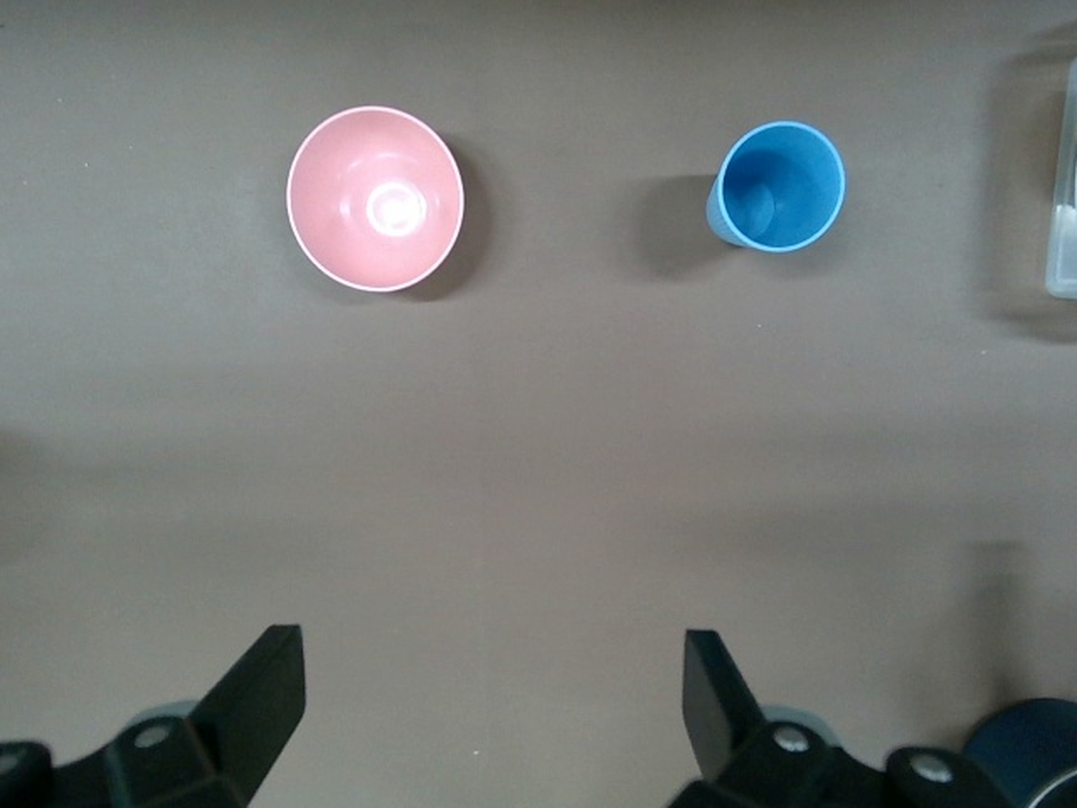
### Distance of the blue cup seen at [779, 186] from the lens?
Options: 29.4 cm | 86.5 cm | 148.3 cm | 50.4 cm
50.4 cm

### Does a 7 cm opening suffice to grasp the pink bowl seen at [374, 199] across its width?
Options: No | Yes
No

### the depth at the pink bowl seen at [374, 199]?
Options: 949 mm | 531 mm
531 mm

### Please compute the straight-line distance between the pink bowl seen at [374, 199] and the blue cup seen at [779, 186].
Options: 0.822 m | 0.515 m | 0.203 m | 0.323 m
0.323 m

